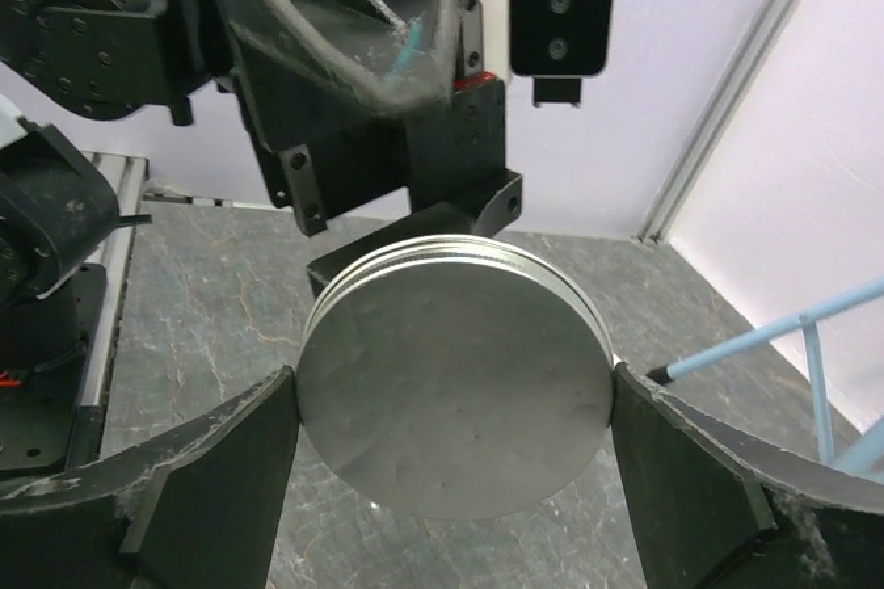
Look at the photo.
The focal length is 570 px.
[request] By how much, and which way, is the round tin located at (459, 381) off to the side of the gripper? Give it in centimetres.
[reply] right: 0.1 cm
